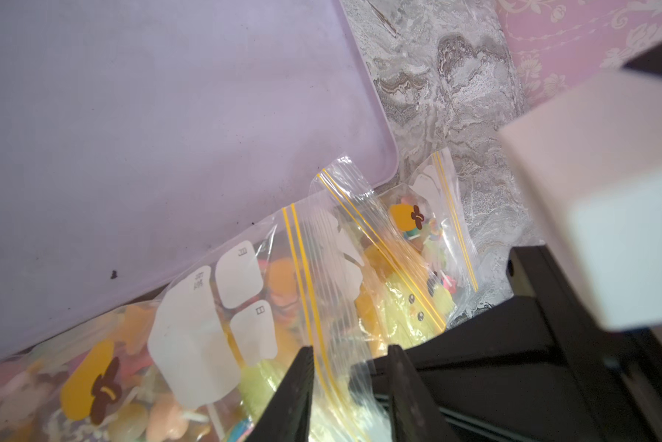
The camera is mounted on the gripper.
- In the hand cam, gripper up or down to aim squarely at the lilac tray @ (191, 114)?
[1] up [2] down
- [1] up
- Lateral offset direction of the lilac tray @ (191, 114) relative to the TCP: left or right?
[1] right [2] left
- [2] left
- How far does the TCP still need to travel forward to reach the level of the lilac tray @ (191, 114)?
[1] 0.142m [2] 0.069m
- [1] 0.142m
